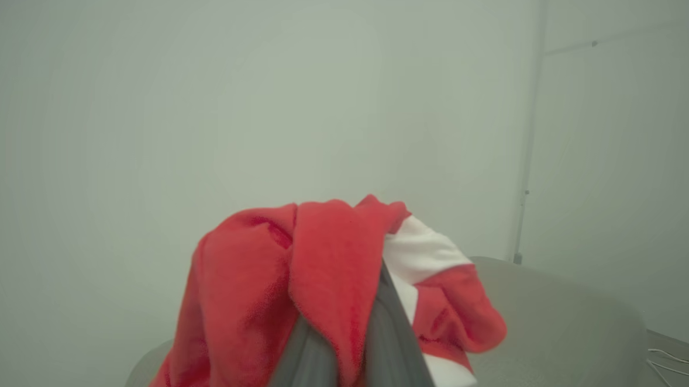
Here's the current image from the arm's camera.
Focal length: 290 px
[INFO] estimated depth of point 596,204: 101 centimetres
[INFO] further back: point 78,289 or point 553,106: point 553,106
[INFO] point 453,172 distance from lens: 115 centimetres
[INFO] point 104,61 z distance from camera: 54 centimetres
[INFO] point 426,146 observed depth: 106 centimetres
